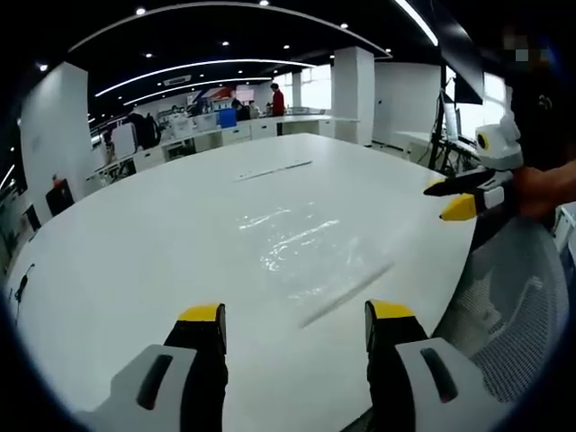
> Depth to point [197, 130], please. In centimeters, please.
210.7 cm
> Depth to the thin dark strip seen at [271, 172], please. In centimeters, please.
60.5 cm
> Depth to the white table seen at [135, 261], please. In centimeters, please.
26.4 cm
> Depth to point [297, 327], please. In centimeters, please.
19.2 cm
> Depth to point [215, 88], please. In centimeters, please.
532.2 cm
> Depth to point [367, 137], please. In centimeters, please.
433.0 cm
